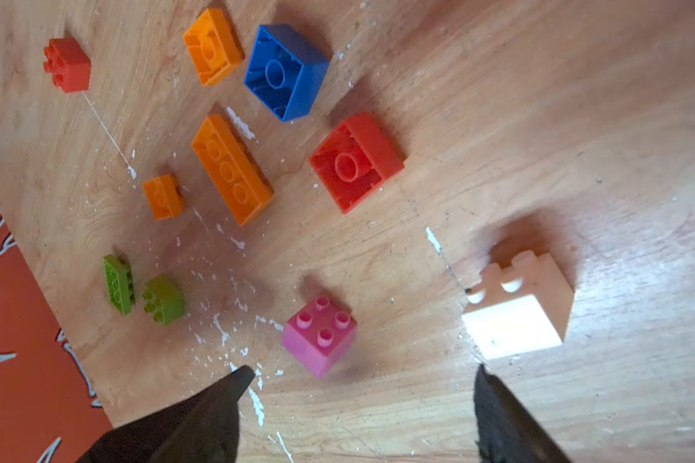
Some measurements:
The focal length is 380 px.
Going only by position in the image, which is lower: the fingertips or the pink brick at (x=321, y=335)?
The fingertips.
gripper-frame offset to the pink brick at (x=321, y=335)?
2.2 cm left; 8.8 cm down; 10.0 cm forward.
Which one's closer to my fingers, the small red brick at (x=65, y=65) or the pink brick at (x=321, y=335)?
The pink brick.
